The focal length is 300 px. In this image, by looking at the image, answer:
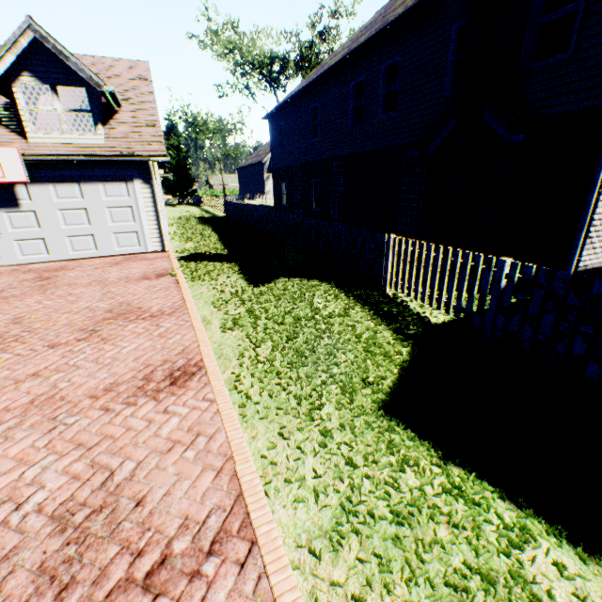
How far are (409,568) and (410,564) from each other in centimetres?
3

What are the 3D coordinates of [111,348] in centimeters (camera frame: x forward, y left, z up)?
(527, 332, -83)

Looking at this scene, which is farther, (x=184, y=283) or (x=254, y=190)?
(x=254, y=190)

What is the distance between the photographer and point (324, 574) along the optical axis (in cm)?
241

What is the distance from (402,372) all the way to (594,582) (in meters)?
2.60

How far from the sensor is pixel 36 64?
30.6 feet

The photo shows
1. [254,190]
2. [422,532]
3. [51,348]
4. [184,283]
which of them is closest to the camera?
[422,532]

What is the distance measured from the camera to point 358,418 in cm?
384

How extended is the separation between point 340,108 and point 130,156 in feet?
28.7

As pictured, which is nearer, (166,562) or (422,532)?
(166,562)

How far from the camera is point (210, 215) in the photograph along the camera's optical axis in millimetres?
27422

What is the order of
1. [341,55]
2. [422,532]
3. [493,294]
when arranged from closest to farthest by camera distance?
[422,532], [493,294], [341,55]

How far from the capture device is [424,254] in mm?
6027

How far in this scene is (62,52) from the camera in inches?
358

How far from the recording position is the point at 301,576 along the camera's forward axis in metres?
2.40

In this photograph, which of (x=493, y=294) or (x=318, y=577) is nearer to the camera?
(x=318, y=577)

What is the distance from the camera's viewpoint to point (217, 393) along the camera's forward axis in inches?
163

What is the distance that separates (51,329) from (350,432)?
239 inches

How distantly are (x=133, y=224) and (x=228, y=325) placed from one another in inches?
323

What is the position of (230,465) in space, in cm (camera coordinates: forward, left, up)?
(320, 74, -174)

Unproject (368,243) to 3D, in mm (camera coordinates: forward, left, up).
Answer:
(7668, -1713, 1474)

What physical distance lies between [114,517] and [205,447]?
961 millimetres

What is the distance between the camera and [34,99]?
10.7 metres
